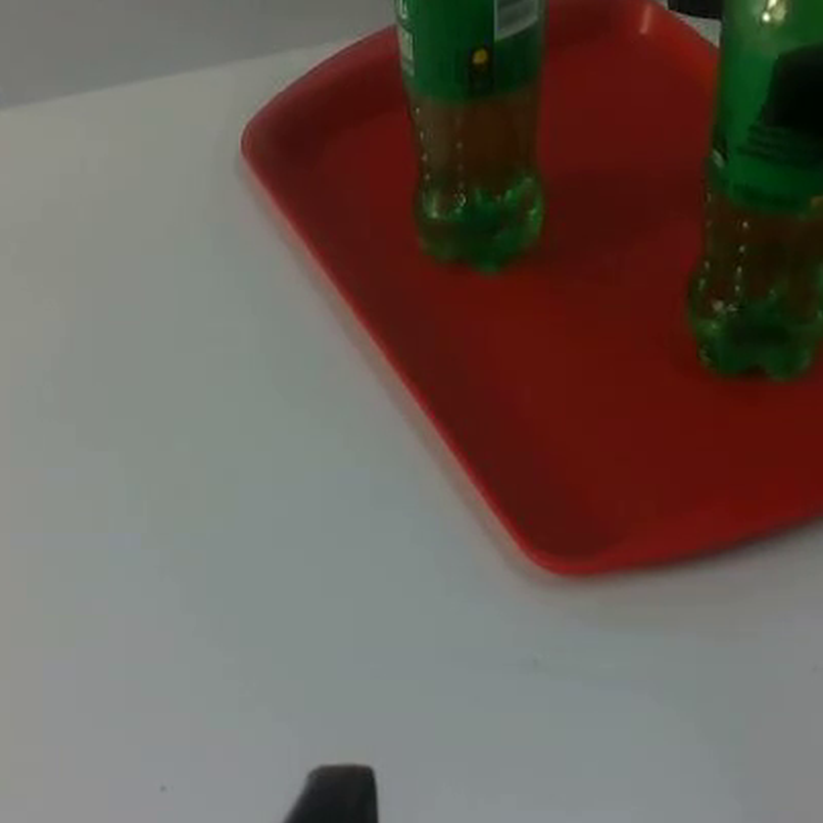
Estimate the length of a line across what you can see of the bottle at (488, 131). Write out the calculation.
Real size ~ 5.3 cm
Edges: (415, 131), (536, 131)
Size in the image = 536 - 415 = 121 px
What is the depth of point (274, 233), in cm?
62.3
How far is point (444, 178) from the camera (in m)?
0.557
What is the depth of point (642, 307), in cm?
56.9
